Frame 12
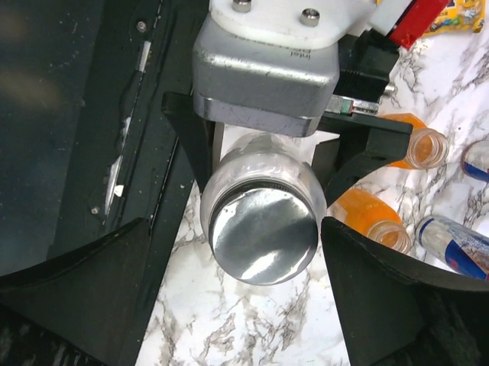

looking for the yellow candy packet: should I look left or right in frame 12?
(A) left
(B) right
B
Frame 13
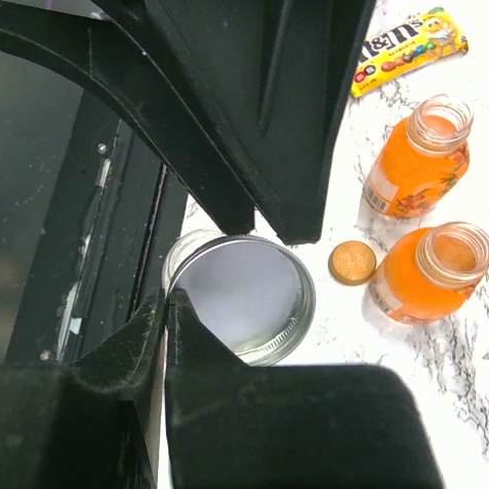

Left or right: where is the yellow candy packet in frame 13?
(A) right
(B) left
A
